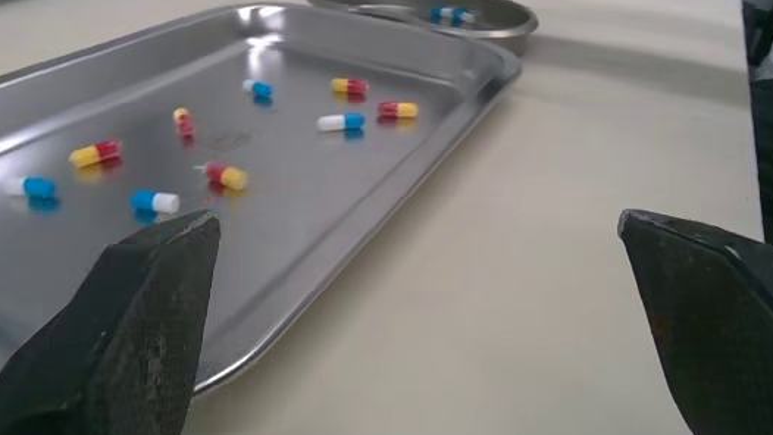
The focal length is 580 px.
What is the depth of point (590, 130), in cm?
30.5
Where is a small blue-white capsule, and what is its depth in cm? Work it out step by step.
Position in the image: (30, 187)
Endpoints: (3, 187), (56, 187)
Apparent size = 56 - 3 = 53 px
Actual size ≈ 2.2 cm
Distance from the camera = focal length · actual size / apparent size = 580 · 2.2 / 53 = 24.1 cm
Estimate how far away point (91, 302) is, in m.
0.066
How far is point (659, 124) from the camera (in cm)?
31.5
